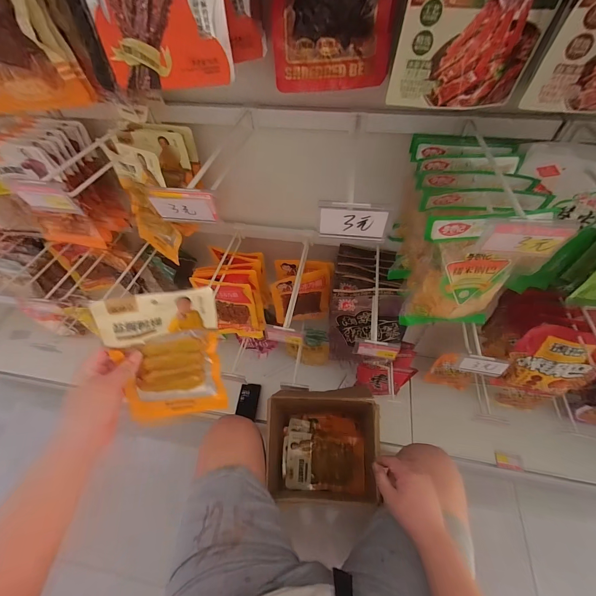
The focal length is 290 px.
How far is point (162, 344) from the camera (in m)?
0.44
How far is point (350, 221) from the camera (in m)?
0.32
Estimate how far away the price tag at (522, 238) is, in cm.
30.3
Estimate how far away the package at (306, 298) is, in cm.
77.7
